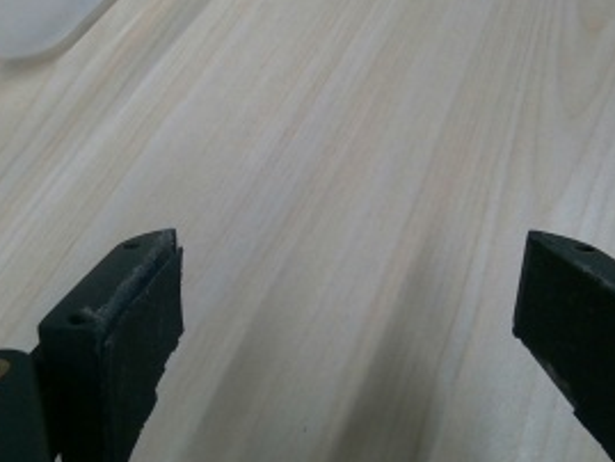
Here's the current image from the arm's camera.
[request] delta depth the point at (467, 332) vs the point at (122, 410)?
A: 13.5 centimetres
B: 2.8 centimetres
C: 29.3 centimetres
D: 6.2 centimetres
[reply] D
[request] delta depth the point at (99, 78) vs the point at (21, 282)?
A: 1.4 centimetres
B: 3.1 centimetres
C: 6.7 centimetres
[reply] B
[request] delta depth the point at (305, 35) vs the point at (305, 277)?
A: 8.3 centimetres
B: 1.8 centimetres
C: 3.9 centimetres
[reply] C
[request] how far away is the point at (72, 239) from the camera in this shot
A: 26.2 centimetres
B: 13.9 centimetres
[reply] B
[request] If I drew a straight line from the point at (99, 78) to the point at (305, 277), how long would it be?
A: 6.7 centimetres
B: 9.7 centimetres
[reply] B
